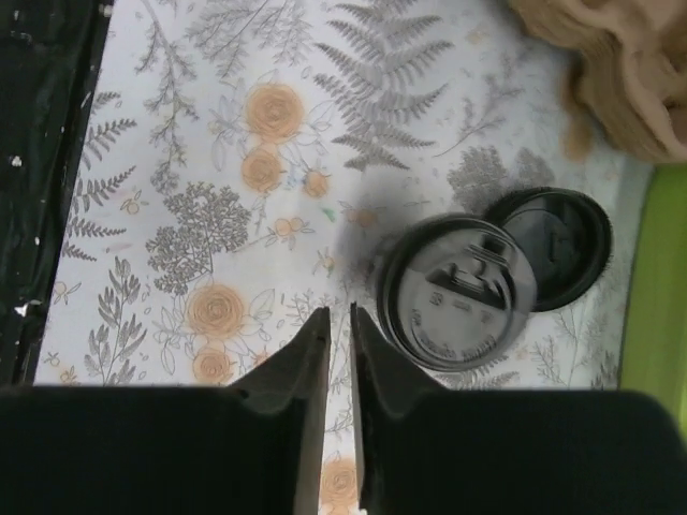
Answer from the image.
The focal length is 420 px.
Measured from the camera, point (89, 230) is 11.1in away.
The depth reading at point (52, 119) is 10.7in.
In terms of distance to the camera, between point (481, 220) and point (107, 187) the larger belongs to point (107, 187).
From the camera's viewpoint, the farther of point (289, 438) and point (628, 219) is point (628, 219).
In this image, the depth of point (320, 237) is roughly 12.2in.
